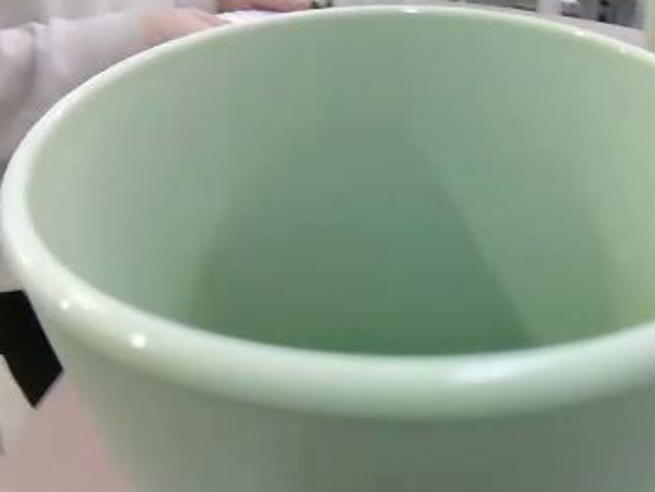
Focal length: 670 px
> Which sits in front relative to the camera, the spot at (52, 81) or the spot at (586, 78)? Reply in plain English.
The closer one is the spot at (586, 78).
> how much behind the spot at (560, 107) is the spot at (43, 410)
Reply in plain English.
By about 21.9 centimetres.
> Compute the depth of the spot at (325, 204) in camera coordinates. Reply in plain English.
The depth is 11.4 centimetres.
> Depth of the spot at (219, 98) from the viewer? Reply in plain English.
9.9 centimetres.
